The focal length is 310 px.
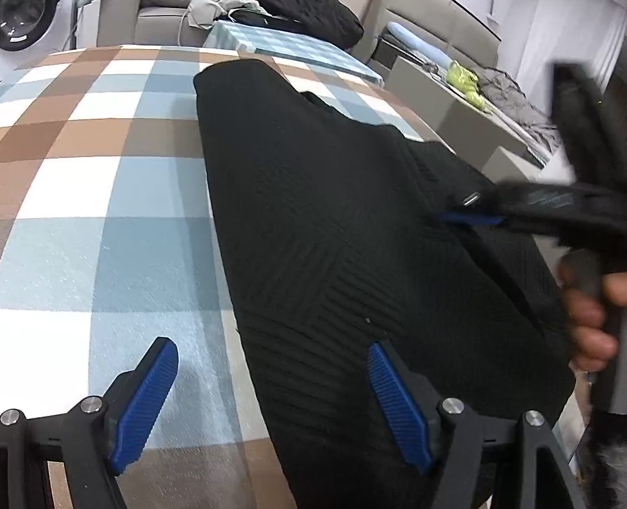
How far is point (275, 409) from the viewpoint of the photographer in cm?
12.5

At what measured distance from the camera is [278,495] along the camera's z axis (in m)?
0.106

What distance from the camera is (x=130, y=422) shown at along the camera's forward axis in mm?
63

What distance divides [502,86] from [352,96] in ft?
9.300

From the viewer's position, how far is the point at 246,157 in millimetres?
204

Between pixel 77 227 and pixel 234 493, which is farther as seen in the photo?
pixel 77 227

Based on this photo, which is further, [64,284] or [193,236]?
[193,236]

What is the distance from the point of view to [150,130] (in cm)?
23.2

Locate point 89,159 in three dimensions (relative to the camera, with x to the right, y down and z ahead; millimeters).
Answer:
(-173, -77, 185)

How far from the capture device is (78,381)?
3.98 inches

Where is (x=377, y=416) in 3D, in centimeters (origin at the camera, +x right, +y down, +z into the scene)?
(3.3, 7.7, 13.0)

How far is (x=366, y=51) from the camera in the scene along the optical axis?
250.8cm

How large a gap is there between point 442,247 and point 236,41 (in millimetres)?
1099

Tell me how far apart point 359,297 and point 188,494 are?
0.443 ft

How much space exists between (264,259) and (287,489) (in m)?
0.119

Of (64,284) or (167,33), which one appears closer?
(64,284)

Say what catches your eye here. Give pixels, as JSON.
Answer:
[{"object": "white washing machine", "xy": [25, 5]}]

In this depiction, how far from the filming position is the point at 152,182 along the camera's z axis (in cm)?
19.4
